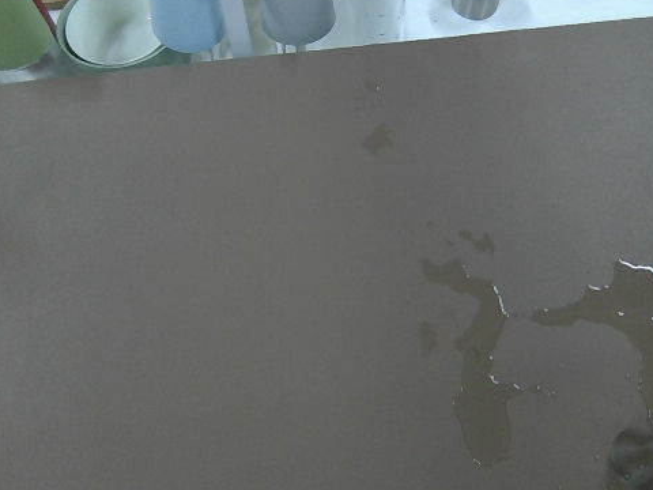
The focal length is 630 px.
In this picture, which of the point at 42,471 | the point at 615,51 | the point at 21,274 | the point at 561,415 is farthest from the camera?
the point at 615,51

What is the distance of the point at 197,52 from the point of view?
55.0 centimetres

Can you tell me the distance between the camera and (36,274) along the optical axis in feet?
1.40

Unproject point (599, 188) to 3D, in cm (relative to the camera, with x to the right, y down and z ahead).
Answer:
(21.6, -4.5, 49.1)

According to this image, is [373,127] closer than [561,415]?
No

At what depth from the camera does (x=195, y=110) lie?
0.51m

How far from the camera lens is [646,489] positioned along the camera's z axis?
1.227 feet

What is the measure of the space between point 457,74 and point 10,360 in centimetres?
40.5

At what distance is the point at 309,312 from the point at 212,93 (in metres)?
0.21

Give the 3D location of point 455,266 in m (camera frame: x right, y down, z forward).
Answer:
(0.092, 0.015, 0.448)

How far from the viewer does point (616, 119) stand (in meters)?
0.53

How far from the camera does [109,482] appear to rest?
0.36m

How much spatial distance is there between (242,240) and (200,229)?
0.101ft

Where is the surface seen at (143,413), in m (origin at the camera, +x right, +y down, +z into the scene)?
(-0.109, 0.100, 0.384)

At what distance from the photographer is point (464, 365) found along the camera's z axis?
0.41 m

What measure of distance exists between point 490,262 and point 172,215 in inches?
9.05

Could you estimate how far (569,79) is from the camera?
55.0 cm

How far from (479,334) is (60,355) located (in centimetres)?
26.7

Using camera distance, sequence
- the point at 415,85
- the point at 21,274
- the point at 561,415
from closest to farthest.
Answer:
the point at 561,415 → the point at 21,274 → the point at 415,85

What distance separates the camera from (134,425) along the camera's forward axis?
38.0cm

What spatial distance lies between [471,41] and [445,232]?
0.685 feet

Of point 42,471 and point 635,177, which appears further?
point 635,177

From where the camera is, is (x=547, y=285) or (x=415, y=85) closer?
(x=547, y=285)
